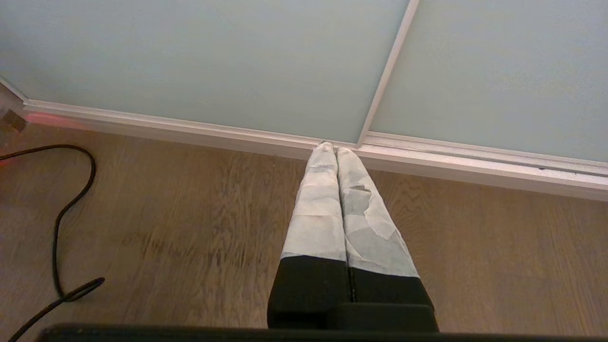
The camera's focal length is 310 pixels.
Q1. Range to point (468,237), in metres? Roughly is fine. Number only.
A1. 0.76

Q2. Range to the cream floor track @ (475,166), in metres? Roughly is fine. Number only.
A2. 0.76

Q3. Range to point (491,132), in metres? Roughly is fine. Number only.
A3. 0.65

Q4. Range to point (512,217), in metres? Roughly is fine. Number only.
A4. 0.79

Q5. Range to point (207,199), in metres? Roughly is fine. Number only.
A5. 0.76

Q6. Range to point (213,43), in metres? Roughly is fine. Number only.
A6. 0.53

